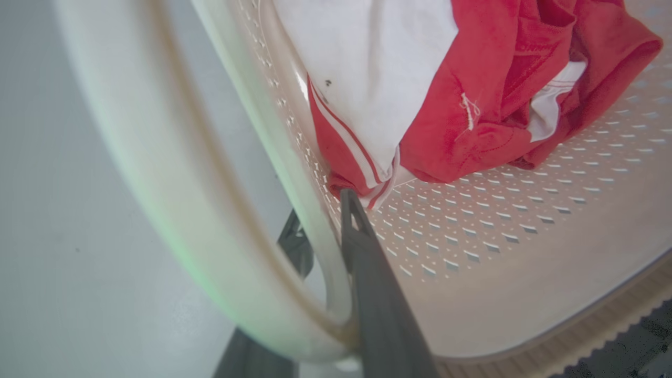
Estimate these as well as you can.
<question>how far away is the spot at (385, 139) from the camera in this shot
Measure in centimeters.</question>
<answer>Its depth is about 17.0 cm.</answer>
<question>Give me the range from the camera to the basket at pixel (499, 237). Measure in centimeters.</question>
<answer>That's 15.0 cm.</answer>
